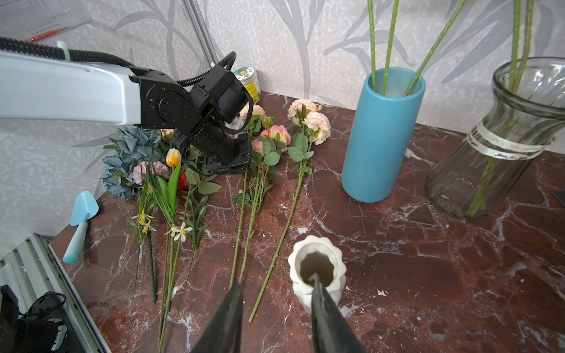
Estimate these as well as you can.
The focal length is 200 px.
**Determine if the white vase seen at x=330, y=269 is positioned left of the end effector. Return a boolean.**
False

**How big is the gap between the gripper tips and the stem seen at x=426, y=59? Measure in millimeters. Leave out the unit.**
298

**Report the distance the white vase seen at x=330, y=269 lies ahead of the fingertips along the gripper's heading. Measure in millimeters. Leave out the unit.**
78

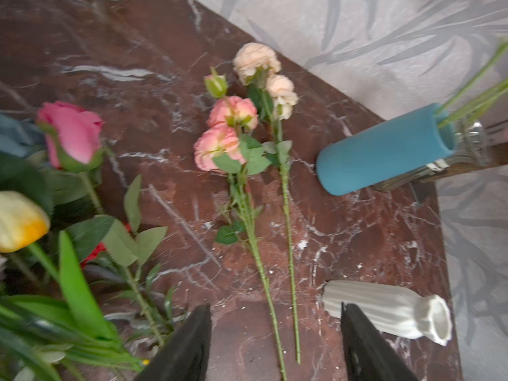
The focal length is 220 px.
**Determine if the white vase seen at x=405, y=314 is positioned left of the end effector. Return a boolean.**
False

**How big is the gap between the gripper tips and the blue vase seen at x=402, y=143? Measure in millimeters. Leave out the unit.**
312

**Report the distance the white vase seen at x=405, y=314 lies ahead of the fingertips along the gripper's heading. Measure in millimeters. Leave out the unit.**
124

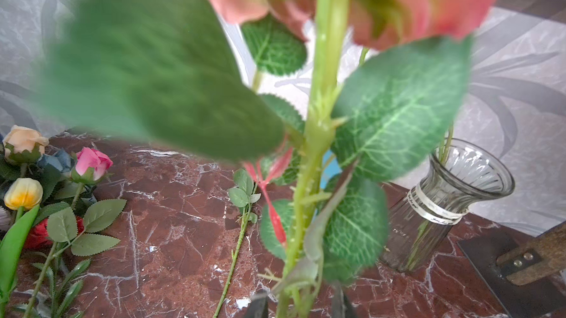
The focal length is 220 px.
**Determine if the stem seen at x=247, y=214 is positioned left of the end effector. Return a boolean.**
True

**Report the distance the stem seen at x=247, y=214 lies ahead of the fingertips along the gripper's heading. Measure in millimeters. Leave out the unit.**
276

